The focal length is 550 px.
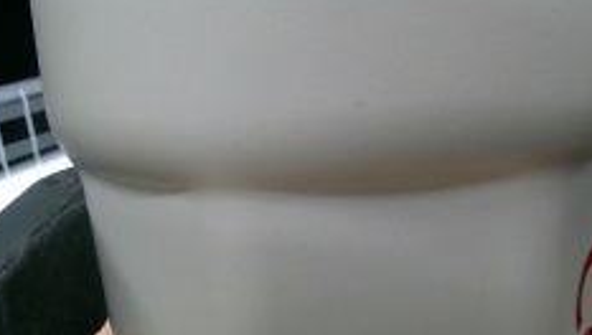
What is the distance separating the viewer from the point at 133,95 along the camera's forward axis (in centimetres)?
5.7

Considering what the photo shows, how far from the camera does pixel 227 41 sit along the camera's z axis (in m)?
0.051

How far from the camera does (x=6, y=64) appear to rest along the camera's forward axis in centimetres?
115.9

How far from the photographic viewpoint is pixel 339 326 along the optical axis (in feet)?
0.190

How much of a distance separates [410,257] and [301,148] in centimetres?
1.6

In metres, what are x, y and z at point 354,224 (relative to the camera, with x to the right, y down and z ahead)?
(0.006, 0.006, 0.055)

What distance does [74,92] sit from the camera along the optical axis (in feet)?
0.204

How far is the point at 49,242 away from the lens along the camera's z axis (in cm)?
7.6

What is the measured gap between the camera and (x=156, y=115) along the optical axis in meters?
0.056

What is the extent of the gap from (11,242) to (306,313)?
0.042 metres

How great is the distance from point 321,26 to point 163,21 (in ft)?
0.051

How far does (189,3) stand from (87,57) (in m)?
0.015

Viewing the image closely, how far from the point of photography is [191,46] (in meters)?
0.052

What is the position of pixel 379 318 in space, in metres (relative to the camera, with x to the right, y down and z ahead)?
(0.009, 0.016, 0.058)

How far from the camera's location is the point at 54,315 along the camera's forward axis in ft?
0.253

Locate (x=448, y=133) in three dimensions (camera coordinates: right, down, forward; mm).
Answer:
(14, -3, 52)
